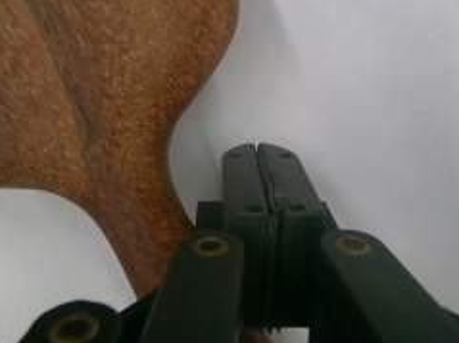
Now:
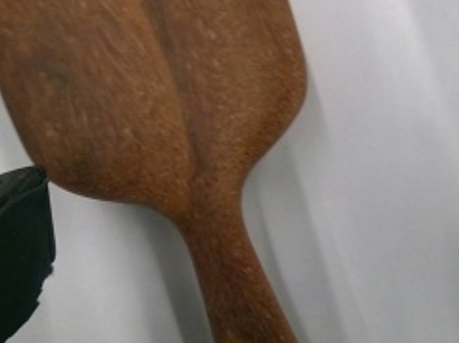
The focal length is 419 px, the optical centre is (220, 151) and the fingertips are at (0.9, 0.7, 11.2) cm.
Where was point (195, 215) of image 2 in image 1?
[100, 195]
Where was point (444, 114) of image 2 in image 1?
[452, 3]
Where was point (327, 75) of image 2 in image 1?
out of view
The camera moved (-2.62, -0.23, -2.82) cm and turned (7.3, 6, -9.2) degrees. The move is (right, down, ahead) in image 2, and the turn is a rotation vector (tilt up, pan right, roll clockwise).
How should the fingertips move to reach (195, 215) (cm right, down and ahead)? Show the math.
In image 1: (100, 195)
Lens distortion: small
Without the rotation = (100, 195) rotated by (-7.3, -6, 9.2) degrees = (38, 228)
Shift in x = 38 − 195 = -157 px
Pixels from centre = 38 − 220 = -182 px
Depth = (focal length × move right − pixels from centre × move ahead) ÷ shift = (419 × (-2.62) − (-182) × (-2.82)) ÷ (-157) = (-1097.78 − 513.24) ÷ (-157) = -1611.02 ÷ (-157) = 10.3 cm
Right of the camera = (x − centre x) × depth ÷ focal length = (195 − 220) × 10.3 ÷ 419 = -0.6 cm
Down from the camera = (y − centre y) × depth ÷ focal length = (215 − 151) × 10.3 ÷ 419 = 1.6 cm
From the fingertips = (right, down, depth) − fingertips = (-0.6, 1.6, 10.3) − (0.9, 0.7, 11.2) = (-1.5, 0.9, -0.9) cm
Between the fingers? yes
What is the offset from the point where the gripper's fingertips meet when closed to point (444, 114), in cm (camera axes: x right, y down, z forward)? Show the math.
In image 1: (452, 3)
Lens distortion: small
Without the rotation = (452, 3) rotated by (-7.3, -6, 9.2) degrees = (407, 98)
Shift in x = 407 − 444 = -37 px
Pixels from centre = 407 − 220 = 187 px
Depth = (focal length × move right − pixels from centre × move ahead) ÷ shift = (419 × (-2.62) − 187 × (-2.82)) ÷ (-37) = (-1097.78 − (-527.34)) ÷ (-37) = -570.44 ÷ (-37) = 15.4 cm
Right of the camera = (x − centre x) × depth ÷ focal length = (444 − 220) × 15.4 ÷ 419 = 8.2 cm
Down from the camera = (y − centre y) × depth ÷ focal length = (114 − 151) × 15.4 ÷ 419 = -1.4 cm
From the fingertips = (right, down, depth) − fingertips = (8.2, -1.4, 15.4) − (0.9, 0.7, 11.2) = (7.3, -2.1, 4.2) cm
Between the fingers? no
